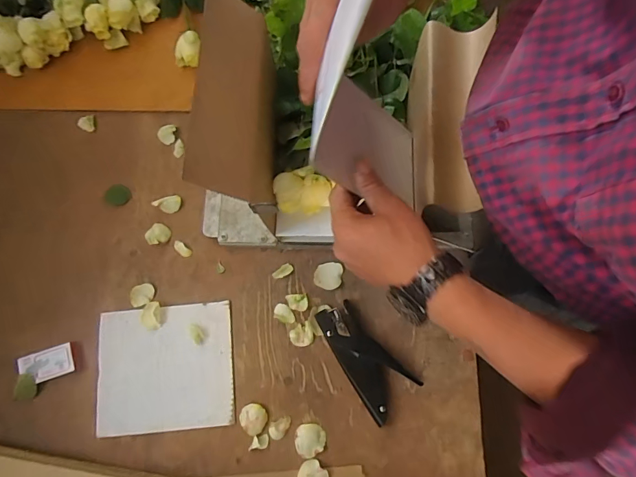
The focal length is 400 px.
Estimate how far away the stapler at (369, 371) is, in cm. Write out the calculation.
Edge pixels: (314, 315), (388, 398)
True span ≈ 14.2 cm
Span in the image = √((388 - 314)² + (398 - 315)²) = 111 px
Distance = focal length × true span / span in the image = 400 × 14.2 / 111 = 51.2 cm
